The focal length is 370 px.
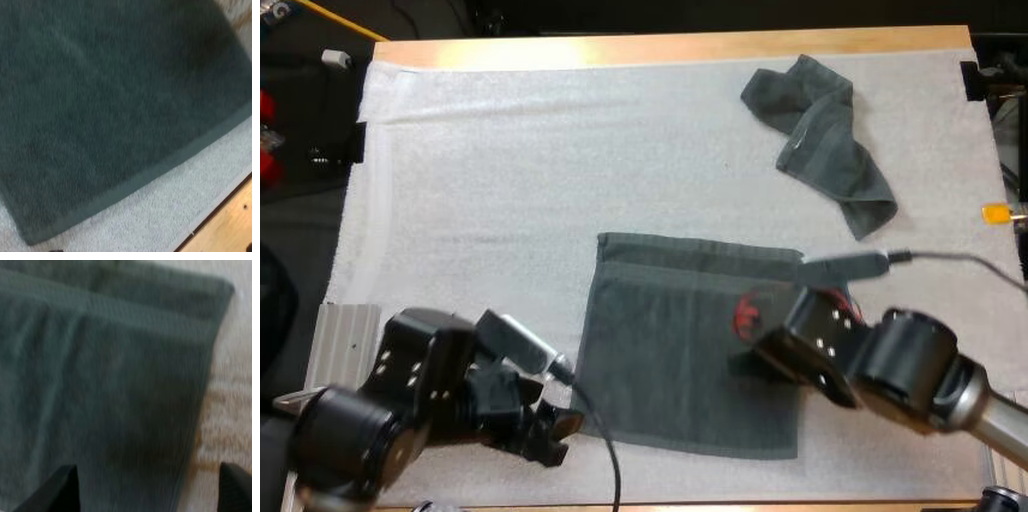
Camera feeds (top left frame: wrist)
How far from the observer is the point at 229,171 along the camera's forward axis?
0.368m

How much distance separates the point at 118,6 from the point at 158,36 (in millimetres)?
48

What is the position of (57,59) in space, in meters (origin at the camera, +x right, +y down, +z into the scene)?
(-0.061, -0.060, 0.336)

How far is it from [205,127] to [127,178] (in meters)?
0.098

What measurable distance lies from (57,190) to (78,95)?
0.086m

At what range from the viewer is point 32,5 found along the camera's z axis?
0.337m

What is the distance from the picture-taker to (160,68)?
36.6 centimetres

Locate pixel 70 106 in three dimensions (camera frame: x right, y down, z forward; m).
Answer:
(-0.050, -0.017, 0.332)

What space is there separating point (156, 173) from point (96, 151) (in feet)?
0.197

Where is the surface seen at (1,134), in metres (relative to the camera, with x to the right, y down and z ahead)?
(-0.103, 0.007, 0.310)

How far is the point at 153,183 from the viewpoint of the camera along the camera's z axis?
0.345 metres

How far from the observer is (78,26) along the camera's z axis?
348mm

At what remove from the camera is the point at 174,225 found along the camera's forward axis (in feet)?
1.121

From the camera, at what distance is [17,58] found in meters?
0.325

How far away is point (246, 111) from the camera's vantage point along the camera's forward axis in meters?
0.386

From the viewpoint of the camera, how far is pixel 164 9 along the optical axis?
0.379m

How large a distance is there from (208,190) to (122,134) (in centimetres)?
10.2

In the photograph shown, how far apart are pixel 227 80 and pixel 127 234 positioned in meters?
0.190
